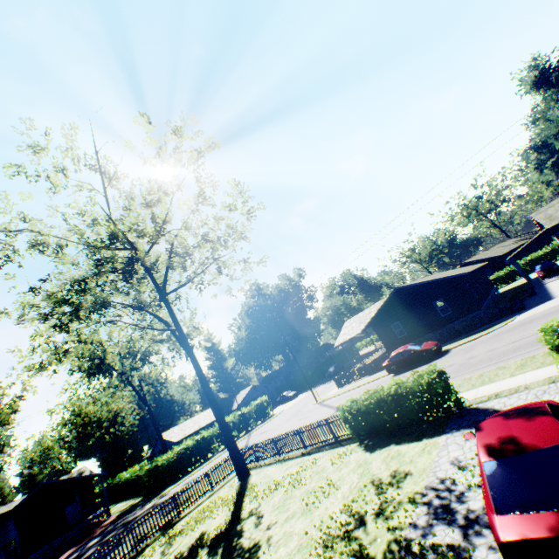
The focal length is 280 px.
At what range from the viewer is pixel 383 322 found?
103ft

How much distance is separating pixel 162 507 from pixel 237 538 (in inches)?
367

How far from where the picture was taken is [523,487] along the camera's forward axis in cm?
409

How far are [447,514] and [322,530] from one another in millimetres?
3780

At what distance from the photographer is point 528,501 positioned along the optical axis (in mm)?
3936

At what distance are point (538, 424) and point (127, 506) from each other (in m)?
42.8

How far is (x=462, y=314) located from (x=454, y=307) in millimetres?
892

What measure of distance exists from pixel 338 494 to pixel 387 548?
3.61 meters

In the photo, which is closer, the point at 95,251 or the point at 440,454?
the point at 440,454

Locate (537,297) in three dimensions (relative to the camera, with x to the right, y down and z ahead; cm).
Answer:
(2167, 150, 2347)

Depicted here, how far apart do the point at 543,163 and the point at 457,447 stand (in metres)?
55.9

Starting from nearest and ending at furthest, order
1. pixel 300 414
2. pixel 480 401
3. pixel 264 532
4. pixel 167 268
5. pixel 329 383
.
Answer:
pixel 264 532 < pixel 480 401 < pixel 167 268 < pixel 300 414 < pixel 329 383

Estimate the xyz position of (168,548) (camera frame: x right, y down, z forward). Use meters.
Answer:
(-5.27, 12.76, 13.23)

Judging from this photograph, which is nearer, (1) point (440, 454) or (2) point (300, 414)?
(1) point (440, 454)

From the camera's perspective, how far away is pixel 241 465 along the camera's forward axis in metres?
18.0

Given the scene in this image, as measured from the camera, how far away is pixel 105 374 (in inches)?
1805

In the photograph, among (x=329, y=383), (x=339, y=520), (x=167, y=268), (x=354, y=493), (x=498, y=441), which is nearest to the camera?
(x=498, y=441)

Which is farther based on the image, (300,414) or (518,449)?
(300,414)

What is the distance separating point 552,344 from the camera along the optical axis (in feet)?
28.1

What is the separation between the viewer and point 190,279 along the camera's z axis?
18.6m

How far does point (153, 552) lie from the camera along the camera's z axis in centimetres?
1369

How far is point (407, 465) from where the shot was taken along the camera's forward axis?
9.14 meters

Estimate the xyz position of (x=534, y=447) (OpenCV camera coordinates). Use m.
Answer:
(4.01, 2.64, 4.39)
